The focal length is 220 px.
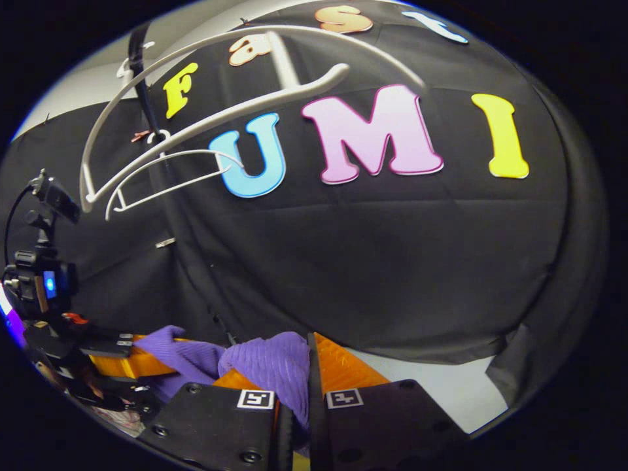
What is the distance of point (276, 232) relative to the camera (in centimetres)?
73.9

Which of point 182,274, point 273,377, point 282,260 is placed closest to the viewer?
point 273,377

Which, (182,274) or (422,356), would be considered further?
(182,274)

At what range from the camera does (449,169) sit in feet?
1.374

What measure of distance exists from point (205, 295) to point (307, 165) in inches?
37.06

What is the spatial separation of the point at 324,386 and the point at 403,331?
877 mm

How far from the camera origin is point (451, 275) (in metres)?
0.561

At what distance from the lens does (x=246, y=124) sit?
582 millimetres

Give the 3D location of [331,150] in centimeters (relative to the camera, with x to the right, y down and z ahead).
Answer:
(5.1, -26.5, 53.1)

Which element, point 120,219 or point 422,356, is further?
point 422,356

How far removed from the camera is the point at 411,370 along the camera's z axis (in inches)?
30.86

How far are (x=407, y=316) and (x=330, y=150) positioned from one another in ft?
2.376

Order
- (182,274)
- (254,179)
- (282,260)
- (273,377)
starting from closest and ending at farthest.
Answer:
(273,377) < (254,179) < (282,260) < (182,274)

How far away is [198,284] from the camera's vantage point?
982 mm

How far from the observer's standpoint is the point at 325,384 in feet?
0.245

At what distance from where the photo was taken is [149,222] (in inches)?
32.11

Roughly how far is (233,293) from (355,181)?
890mm

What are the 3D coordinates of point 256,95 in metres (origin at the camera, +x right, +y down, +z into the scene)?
(-0.178, -0.532, 0.522)

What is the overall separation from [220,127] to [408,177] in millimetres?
662

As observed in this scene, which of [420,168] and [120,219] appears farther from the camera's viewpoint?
[120,219]

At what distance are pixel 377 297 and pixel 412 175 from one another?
49.8 cm

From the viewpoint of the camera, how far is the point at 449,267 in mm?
547

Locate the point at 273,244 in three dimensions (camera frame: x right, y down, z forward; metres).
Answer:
(-0.153, 0.037, 0.770)
